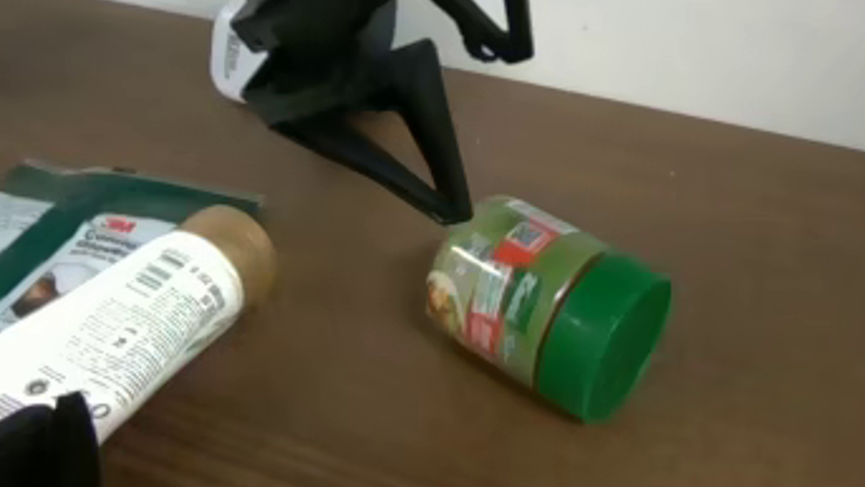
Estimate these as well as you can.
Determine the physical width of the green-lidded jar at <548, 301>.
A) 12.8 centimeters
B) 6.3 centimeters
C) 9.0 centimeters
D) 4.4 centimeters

B

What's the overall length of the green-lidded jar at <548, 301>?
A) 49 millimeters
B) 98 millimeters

B

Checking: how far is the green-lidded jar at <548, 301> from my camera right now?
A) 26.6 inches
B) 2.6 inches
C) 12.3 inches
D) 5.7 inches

C

